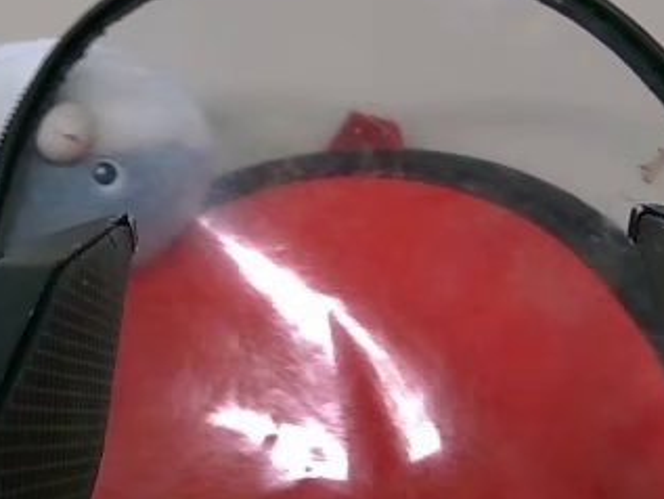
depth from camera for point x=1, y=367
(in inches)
Approx. 2.6 inches.
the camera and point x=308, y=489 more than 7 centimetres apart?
Yes.
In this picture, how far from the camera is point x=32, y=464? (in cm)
Approx. 6.9 centimetres.
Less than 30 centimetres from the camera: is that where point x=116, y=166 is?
Yes.
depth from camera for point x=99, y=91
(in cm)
Approx. 19.4 centimetres.
